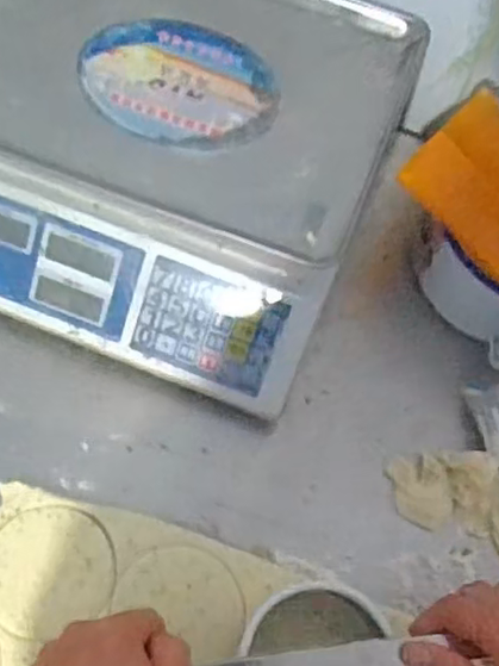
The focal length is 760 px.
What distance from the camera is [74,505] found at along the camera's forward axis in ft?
1.877

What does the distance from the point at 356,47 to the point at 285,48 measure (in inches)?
2.16

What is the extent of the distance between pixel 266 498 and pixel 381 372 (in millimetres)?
142

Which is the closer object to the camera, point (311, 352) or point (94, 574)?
point (94, 574)

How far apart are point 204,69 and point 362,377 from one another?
0.272 m

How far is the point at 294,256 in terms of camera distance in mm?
554

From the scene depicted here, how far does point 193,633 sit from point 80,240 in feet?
0.997

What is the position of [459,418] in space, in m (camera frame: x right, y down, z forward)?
(0.172, 0.071, 0.630)

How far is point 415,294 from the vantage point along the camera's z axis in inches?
25.83

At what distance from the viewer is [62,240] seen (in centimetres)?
57.6

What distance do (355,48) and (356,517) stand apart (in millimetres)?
363

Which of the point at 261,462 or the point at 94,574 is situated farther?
the point at 261,462

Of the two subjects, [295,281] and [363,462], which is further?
[363,462]

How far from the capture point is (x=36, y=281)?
585 mm

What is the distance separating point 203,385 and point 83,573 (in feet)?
0.555

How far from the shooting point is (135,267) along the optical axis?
569 mm

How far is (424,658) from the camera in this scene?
463mm

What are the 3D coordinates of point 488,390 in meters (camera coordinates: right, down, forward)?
(0.190, 0.046, 0.612)

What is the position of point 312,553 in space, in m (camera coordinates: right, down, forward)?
(0.050, 0.174, 0.590)

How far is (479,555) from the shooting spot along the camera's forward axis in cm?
59.0

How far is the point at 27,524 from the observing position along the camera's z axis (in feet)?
1.833
